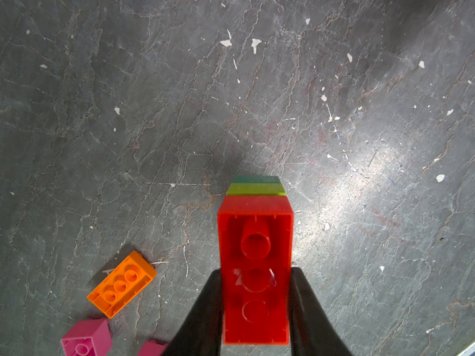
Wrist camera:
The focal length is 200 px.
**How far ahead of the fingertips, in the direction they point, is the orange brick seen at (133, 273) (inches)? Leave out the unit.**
2.8

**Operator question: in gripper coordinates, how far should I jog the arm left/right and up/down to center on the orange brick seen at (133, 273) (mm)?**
left 122 / down 86

